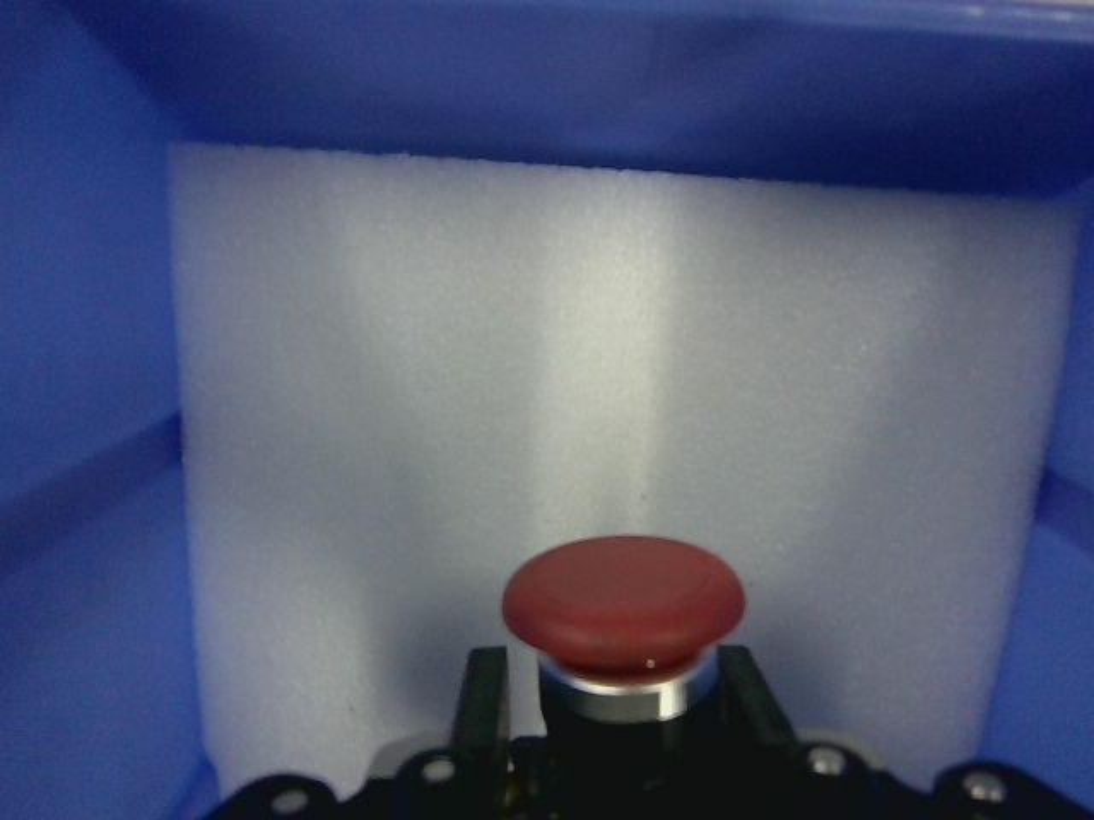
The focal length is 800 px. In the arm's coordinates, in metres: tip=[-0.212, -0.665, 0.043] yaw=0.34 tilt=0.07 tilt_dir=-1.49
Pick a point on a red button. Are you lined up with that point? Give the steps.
Red button: at (617, 605)
Where the gripper would land: (609, 696)
Gap right in the picture ≈ 0.001 m
Gap up in the picture ≈ 0.028 m
Picture right, in the arm's axes = (cos(yaw), sin(yaw)) = (cos(0.34), sin(0.34)) = (0.943, 0.333)
Picture up, in the arm's axes = (-sin(yaw), cos(yaw)) = (-0.333, 0.943)
Move = gap right × picture right + gap up × picture up = 0.001 × (0.943, 0.333) + 0.028 × (-0.333, 0.943) = (-0.008, 0.027) m
New position = tip + move = (-0.212, -0.665) + (-0.008, 0.027) = (-0.220, -0.638) m
Distance to move = √((-0.008)² + 0.027²) = 0.028 m
Lined up (within 0.02 m)? 0.028 ≥ 0.02, so no
